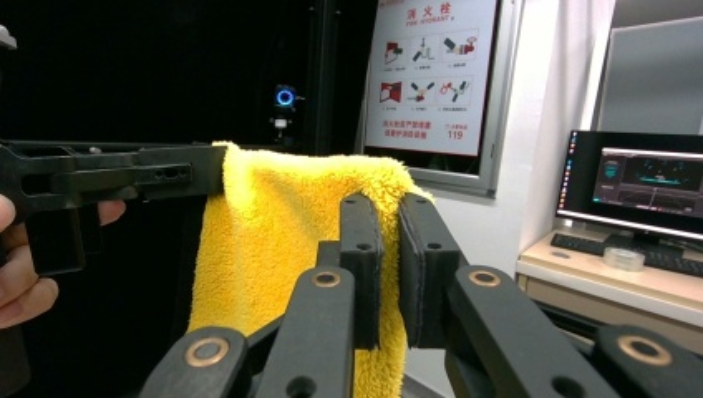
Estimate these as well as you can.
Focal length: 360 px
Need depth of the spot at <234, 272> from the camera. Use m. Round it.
0.2 m.
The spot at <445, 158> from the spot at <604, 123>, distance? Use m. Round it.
0.8 m.
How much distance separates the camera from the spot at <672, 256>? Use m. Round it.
1.2 m.
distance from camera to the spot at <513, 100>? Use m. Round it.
1.2 m.
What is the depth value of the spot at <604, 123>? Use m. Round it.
1.5 m.
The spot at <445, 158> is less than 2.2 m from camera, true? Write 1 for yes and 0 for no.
1
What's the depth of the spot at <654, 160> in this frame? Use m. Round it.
1.3 m.
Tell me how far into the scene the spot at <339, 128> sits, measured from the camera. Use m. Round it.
1.4 m.
